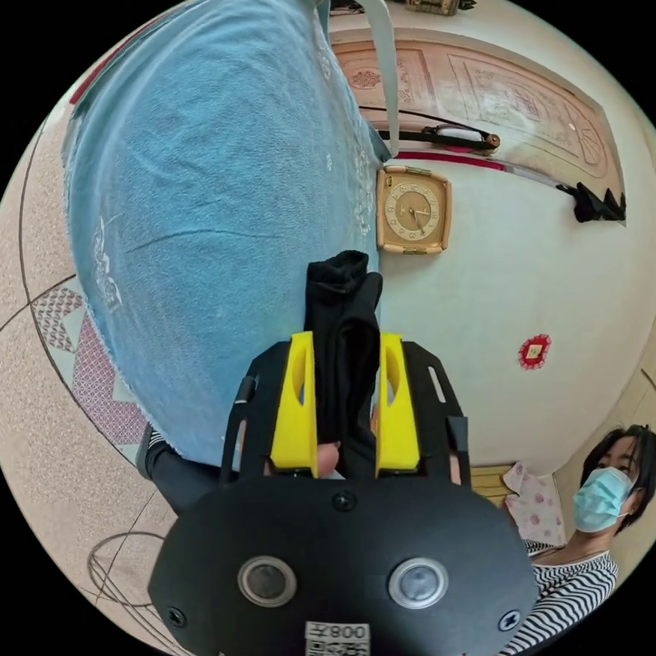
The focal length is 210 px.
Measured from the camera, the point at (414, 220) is 126.8 cm away.
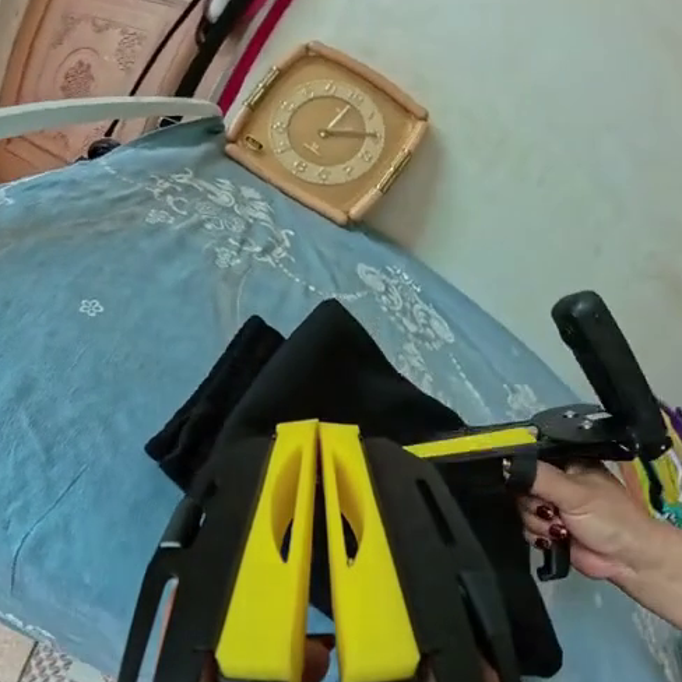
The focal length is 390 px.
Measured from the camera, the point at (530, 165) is 133.1 cm away.
